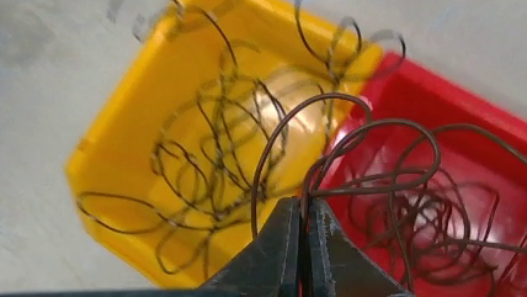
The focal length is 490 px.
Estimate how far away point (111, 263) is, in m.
0.333
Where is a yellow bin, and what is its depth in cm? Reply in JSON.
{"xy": [159, 171], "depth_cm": 31.3}
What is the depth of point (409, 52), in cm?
31.6
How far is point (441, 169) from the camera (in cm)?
29.3
